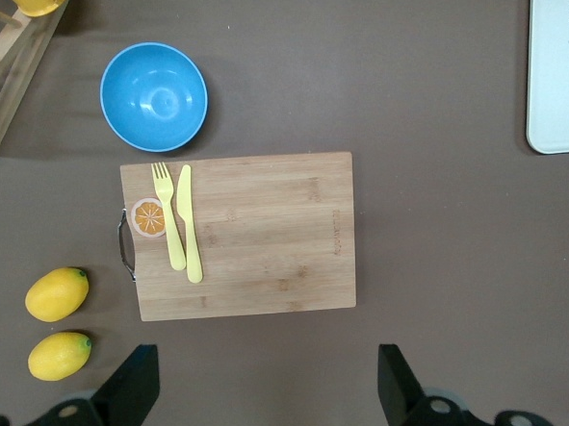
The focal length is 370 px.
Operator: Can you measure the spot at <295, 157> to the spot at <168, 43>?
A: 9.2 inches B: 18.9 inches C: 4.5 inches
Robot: A
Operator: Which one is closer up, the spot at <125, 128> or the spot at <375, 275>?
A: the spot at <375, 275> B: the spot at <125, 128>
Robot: B
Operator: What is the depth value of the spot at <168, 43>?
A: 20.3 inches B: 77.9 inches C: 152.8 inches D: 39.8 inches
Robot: A
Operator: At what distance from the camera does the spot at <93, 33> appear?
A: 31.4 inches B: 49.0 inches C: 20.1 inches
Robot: C
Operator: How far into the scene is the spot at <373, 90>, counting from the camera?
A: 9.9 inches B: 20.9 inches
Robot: B
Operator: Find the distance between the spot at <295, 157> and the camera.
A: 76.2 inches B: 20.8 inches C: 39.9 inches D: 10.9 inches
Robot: B
